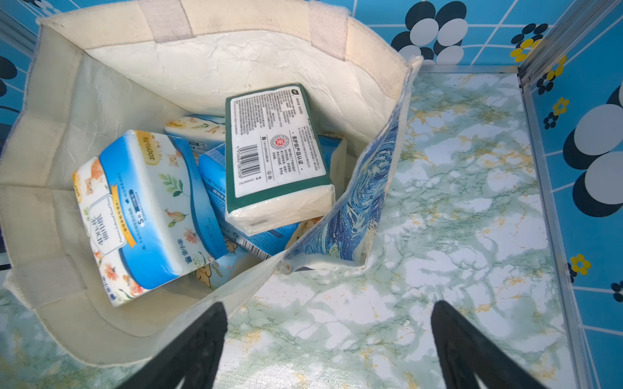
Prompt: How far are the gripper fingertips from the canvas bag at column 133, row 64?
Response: 30.0 cm

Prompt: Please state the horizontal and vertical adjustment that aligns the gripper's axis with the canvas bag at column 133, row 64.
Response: left: 20.4 cm, up: 9.7 cm

